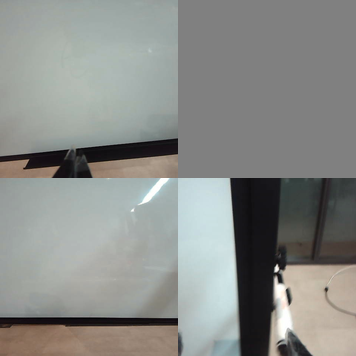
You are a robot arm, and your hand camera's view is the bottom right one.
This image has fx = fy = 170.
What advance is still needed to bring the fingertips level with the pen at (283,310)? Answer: 0.060 meters
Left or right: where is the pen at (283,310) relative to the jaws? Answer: right
